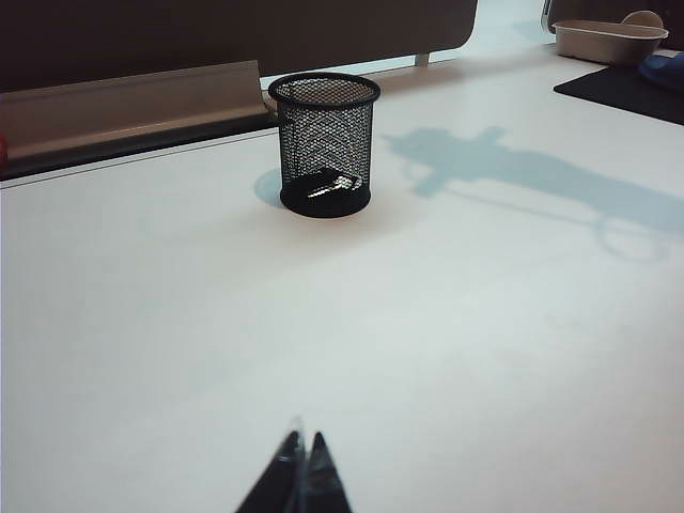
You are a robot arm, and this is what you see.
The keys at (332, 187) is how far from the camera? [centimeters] 40.8cm
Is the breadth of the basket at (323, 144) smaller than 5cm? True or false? False
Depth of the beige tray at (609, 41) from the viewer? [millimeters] 832mm
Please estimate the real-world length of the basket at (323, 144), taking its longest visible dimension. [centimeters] 12.5cm
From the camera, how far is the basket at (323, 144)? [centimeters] 38.7cm
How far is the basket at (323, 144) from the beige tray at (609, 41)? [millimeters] 701mm
